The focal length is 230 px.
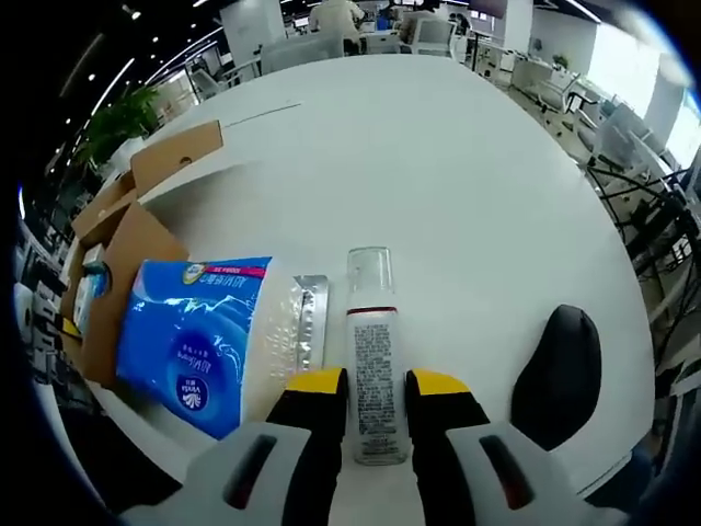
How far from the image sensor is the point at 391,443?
8.1cm

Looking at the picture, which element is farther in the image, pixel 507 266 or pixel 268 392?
pixel 507 266

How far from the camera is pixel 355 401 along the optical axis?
0.092m

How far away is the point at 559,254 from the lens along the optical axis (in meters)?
0.155

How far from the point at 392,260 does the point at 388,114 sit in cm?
24.9

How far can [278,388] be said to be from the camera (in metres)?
0.103

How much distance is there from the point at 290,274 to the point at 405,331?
0.093 meters

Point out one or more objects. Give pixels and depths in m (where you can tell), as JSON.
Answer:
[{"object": "clear spray bottle", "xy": [376, 362]}, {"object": "blue soft tissue pack", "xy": [186, 340], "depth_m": 0.081}, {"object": "white table", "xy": [472, 176], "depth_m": 0.204}]

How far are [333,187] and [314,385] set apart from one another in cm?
17.7

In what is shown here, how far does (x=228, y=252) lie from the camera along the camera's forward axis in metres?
0.187

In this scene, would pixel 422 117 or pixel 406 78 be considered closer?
pixel 422 117

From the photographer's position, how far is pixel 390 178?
0.689ft

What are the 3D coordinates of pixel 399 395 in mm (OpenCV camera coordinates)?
(15, 57, 93)

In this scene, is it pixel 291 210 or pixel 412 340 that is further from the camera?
pixel 291 210

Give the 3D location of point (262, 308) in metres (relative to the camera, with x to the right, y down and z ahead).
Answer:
(-0.046, 0.018, 0.095)

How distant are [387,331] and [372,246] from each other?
85 millimetres

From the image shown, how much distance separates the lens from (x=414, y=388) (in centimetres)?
8.6

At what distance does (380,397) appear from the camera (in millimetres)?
92
